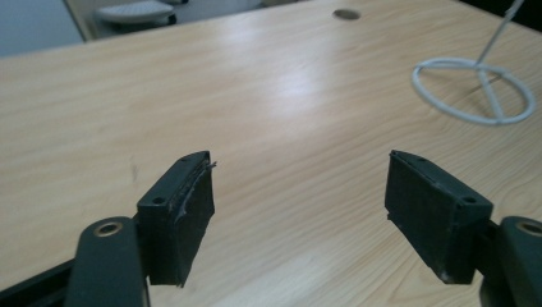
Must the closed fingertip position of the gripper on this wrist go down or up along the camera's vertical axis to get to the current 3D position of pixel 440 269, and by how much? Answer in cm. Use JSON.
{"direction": "down", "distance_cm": 2.4}

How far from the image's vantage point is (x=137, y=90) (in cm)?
32.8

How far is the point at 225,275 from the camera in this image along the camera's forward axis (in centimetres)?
18.9

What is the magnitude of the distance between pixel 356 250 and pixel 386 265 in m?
0.023

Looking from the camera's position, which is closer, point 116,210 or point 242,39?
point 116,210

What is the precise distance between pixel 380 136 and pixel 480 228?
228 mm

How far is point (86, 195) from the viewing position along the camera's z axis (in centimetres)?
22.9

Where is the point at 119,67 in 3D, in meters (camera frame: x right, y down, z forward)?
(-0.197, -0.113, 0.361)

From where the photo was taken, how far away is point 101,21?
64.69 inches

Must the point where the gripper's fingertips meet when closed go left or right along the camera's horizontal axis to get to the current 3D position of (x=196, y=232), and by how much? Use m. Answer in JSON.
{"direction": "left", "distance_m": 0.033}

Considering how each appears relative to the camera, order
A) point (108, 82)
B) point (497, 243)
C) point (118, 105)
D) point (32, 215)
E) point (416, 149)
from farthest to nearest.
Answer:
point (108, 82) > point (118, 105) > point (416, 149) > point (32, 215) > point (497, 243)

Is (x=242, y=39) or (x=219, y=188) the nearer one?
(x=219, y=188)

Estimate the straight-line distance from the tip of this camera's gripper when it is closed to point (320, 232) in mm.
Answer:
116

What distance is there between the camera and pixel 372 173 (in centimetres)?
25.2

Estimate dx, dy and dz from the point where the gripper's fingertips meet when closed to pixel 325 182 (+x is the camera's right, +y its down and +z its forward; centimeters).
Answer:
(3.8, 1.9, 13.1)

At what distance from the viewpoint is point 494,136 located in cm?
28.8

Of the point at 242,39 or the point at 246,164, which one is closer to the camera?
the point at 246,164

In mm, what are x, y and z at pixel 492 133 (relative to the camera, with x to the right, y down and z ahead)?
(236, -20, 290)

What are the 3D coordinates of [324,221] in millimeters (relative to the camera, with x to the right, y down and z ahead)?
(43, 54, 218)

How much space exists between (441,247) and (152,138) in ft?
0.859

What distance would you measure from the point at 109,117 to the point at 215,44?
19.1cm

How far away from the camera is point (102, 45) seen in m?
0.401

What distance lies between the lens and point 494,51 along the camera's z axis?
0.411 metres

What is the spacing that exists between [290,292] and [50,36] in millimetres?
1404

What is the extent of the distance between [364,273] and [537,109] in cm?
30.7

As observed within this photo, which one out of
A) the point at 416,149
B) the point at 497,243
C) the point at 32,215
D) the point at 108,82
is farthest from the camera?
the point at 108,82

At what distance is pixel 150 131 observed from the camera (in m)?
0.282
